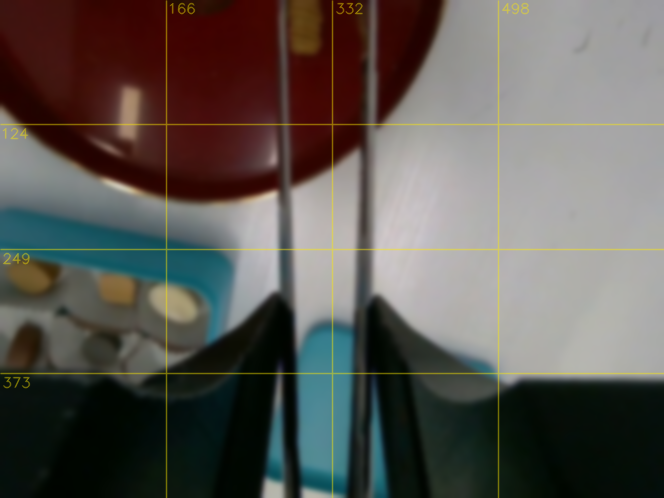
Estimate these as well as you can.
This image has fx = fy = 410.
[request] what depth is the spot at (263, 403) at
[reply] Approximately 9.3 cm
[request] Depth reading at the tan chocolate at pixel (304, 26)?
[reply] Approximately 24.1 cm
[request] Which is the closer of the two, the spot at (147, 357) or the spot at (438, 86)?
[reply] The spot at (438, 86)
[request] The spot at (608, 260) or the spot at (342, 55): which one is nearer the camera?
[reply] The spot at (342, 55)
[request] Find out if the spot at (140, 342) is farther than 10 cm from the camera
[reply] Yep
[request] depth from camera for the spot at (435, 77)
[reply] Approximately 27.0 cm
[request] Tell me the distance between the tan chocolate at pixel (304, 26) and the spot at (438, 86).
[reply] Approximately 9.6 cm
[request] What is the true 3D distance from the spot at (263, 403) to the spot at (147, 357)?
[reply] Approximately 27.9 cm
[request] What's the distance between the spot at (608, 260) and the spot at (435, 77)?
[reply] Approximately 20.8 cm
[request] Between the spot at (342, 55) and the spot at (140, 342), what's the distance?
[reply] Approximately 25.0 cm
